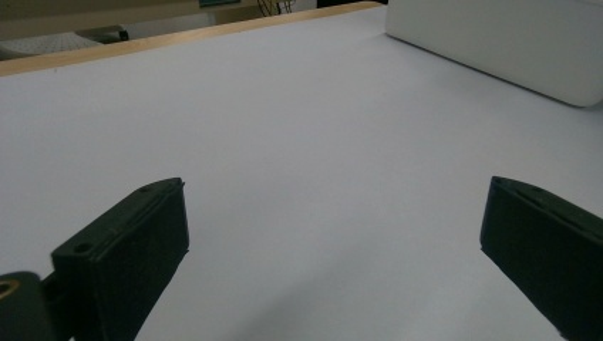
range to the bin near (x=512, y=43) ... 32.4 cm.
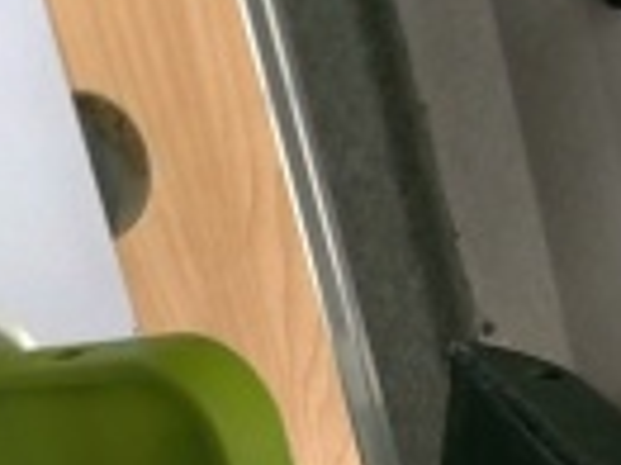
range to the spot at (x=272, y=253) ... 38.8 cm.
